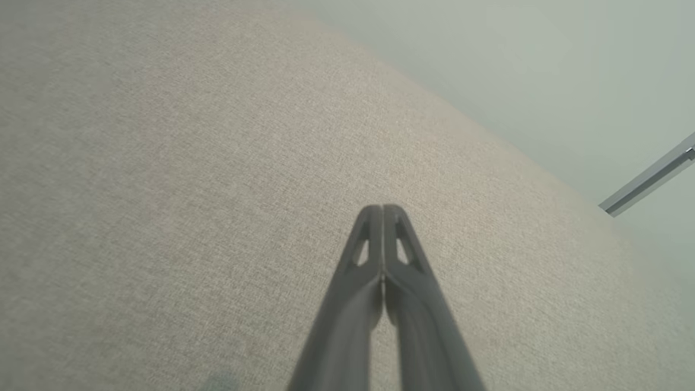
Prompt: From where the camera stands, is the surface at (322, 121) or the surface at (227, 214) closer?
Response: Pretty sure it's the surface at (227, 214).

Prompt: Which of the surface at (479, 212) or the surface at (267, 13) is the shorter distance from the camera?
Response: The surface at (479, 212), by the look of it.

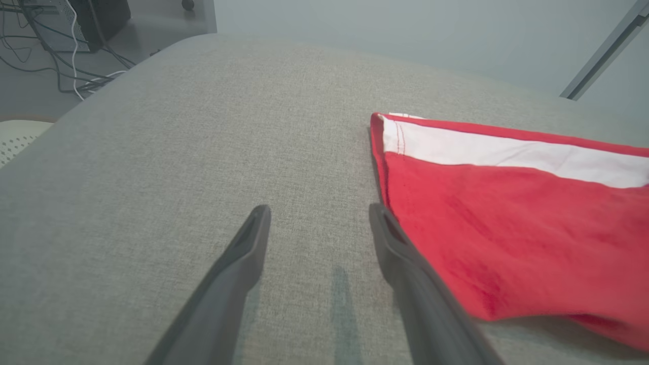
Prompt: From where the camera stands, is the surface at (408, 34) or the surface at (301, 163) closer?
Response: Pretty sure it's the surface at (301, 163).

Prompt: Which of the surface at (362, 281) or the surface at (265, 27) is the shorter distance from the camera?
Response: The surface at (362, 281), by the look of it.

